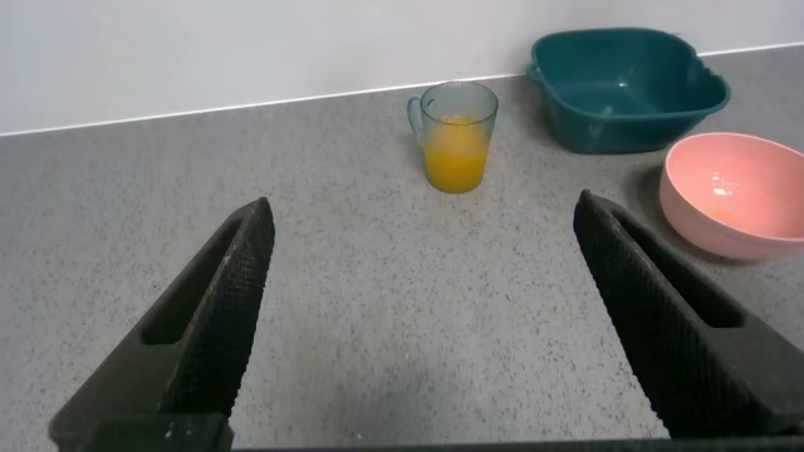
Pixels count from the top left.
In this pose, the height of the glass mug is 10.9cm.
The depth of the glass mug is 47.6cm.
